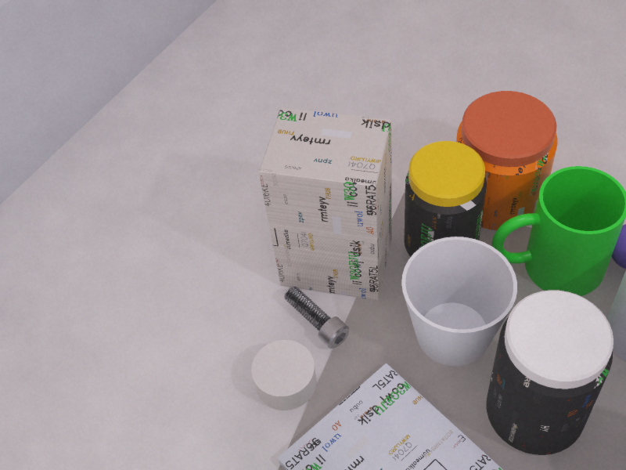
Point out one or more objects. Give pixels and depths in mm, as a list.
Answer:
- cap (284, 374): 702 mm
- bolt (318, 318): 741 mm
- jar (548, 371): 574 mm

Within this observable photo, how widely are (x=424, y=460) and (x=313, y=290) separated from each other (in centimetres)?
18.9

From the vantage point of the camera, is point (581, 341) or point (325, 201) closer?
point (581, 341)

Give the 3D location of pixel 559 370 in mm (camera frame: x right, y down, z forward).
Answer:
(166, 92, 574)

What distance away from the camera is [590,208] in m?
0.75

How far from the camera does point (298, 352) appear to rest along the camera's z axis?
0.71 metres

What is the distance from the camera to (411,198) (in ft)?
2.36

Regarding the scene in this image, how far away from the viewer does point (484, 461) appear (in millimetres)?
664

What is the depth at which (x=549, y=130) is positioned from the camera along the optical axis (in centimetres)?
73.3

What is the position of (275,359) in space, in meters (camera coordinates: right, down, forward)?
(-0.031, 0.105, 0.710)

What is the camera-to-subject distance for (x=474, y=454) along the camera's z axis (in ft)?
2.19

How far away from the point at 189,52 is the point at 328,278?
37.6 cm

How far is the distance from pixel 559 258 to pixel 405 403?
0.18 m

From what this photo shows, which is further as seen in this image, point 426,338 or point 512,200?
point 512,200

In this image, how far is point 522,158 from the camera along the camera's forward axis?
2.365 feet

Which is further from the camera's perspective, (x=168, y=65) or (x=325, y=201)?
(x=168, y=65)

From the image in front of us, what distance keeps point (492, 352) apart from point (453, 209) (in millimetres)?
130

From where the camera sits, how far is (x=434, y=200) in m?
0.70
